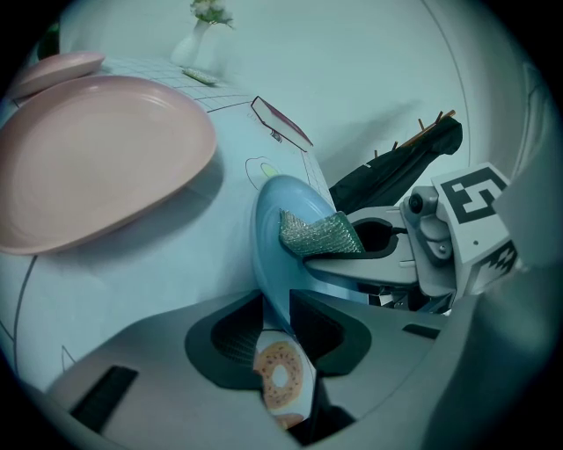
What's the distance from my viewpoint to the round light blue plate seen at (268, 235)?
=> Around 0.143 m.
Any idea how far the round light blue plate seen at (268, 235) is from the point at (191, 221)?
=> Around 0.077 m.
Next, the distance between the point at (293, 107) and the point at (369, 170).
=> Around 0.546 m.
